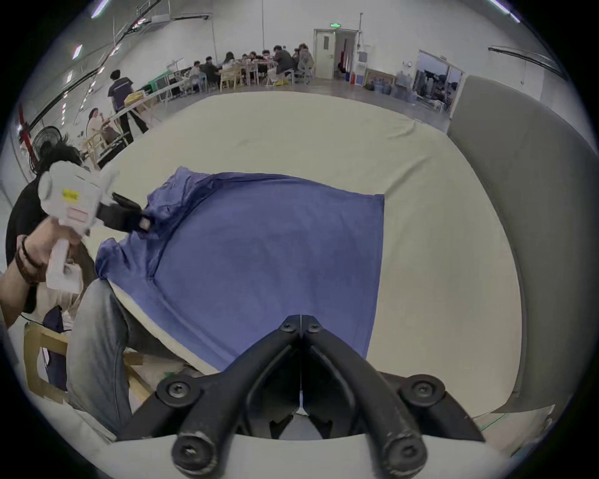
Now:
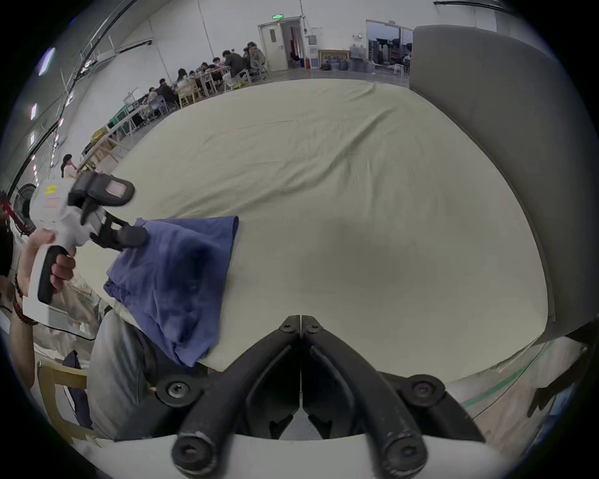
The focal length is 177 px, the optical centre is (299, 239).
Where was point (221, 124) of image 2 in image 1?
[259, 126]
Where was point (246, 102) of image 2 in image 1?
[288, 109]
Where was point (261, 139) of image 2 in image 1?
[298, 160]
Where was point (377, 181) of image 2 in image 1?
[399, 241]
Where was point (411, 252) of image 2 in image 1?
[410, 317]
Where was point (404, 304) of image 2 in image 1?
[391, 361]
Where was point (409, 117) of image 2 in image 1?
[442, 171]
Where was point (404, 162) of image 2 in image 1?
[427, 224]
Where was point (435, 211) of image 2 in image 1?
[442, 281]
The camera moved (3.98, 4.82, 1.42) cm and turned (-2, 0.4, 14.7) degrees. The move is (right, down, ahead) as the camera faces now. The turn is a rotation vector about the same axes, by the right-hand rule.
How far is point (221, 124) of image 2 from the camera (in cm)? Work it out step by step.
In image 1: (259, 126)
Lens distortion: too large to triangulate
Estimated depth: about 54.6 cm
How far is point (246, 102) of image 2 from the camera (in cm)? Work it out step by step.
In image 1: (288, 109)
Lens distortion: too large to triangulate
Estimated depth: about 66.8 cm
